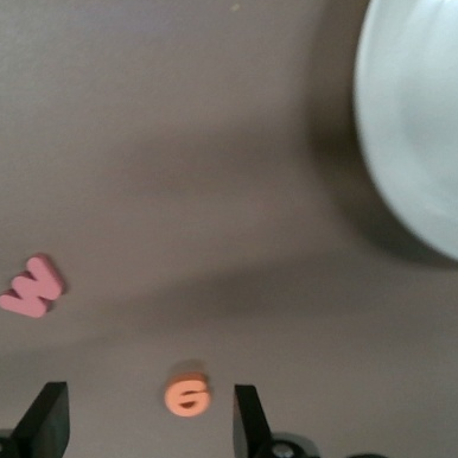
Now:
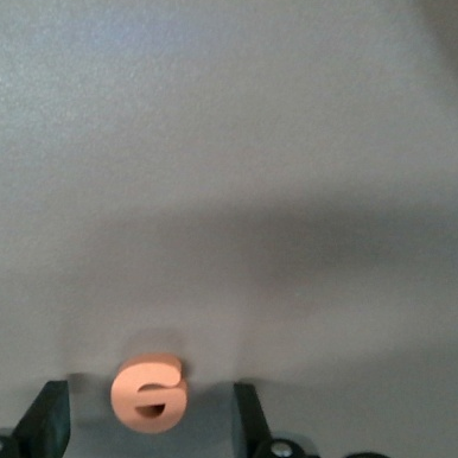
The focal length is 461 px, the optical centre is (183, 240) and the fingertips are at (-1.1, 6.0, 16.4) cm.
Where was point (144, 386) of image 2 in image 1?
[183, 392]
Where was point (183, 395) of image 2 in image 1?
[207, 395]
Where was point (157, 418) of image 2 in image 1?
[193, 408]
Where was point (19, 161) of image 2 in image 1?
[104, 281]
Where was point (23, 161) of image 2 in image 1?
[106, 280]
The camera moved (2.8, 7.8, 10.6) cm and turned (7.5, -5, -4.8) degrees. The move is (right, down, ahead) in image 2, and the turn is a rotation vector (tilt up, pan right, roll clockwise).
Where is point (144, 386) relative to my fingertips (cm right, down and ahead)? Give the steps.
Match in image 1: (183, 392)
Lens distortion: small
Corrected for the turn = (183, 392) rotated by (-7.5, 5, 4.8) degrees = (208, 464)
Parallax in y = 464 - 386 = 78 px
Pixels from centre = 464 - 240 = 224 px
Depth = (focal length * move down - pixels from centre * move ahead) / parallax = (461 * 7.8 - 224 * 10.6) / 78 = (3595.8 - 2374.4) / 78 = 1221.4 / 78 = 15.7 cm
Right of the camera = (x - centre x) * depth / focal length = (144 - 183) * 15.7 / 461 = -1.3 cm
Down from the camera = (y - centre y) * depth / focal length = (386 - 240) * 15.7 / 461 = 5.0 cm
Offset = (right, down, depth) - fingertips = (-1.3, 5.0, 15.7) - (-1.1, 6.0, 16.4) = (-0.2, -1.0, -0.7) cm
Between the fingers? yes
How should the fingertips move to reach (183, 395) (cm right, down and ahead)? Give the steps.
Match in image 1: (207, 395)
Lens distortion: small
Corrected for the turn = (207, 395) rotated by (-7.5, 5, 4.8) degrees = (234, 470)
Parallax in y = 470 - 395 = 75 px
Pixels from centre = 470 - 240 = 230 px
Depth = (focal length * move down - pixels from centre * move ahead) / parallax = (461 * 7.8 - 230 * 10.6) / 75 = (3595.8 - 2438) / 75 = 1157.8 / 75 = 15.4 cm
Right of the camera = (x - centre x) * depth / focal length = (183 - 183) * 15.4 / 461 = 0.0 cm
Down from the camera = (y - centre y) * depth / focal length = (395 - 240) * 15.4 / 461 = 5.2 cm
Offset = (right, down, depth) - fingertips = (0.0, 5.2, 15.4) - (-1.1, 6.0, 16.4) = (1.1, -0.8, -1.0) cm
Between the fingers? yes
